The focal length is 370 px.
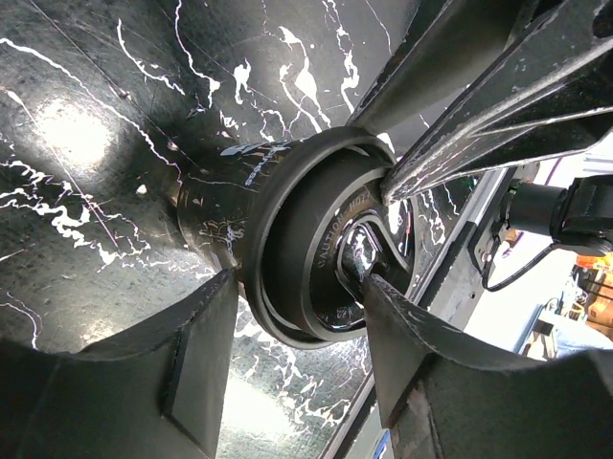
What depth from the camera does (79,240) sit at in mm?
172

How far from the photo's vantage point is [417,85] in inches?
5.29

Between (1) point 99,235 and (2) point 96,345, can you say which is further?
(1) point 99,235

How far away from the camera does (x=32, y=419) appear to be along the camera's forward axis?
40 millimetres

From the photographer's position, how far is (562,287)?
34.79 inches

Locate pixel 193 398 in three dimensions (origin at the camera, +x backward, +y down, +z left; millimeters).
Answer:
(-85, 38, 26)

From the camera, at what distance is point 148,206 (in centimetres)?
19.0

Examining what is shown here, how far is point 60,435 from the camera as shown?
0.147ft

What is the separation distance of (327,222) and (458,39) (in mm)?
75

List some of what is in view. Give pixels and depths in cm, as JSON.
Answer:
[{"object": "cup", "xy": [288, 240], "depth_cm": 12.0}]

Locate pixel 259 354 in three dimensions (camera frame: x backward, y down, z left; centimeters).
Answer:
(-26.7, 8.7, 3.5)

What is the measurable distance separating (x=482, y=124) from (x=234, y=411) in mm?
244

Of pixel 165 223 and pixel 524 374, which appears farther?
pixel 165 223

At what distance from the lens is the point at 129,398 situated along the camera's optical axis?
5.5cm

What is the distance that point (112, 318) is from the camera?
0.190 metres

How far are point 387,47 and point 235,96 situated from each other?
14.0 centimetres

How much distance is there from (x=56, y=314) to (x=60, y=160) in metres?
0.071

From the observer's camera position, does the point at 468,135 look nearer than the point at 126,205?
Yes
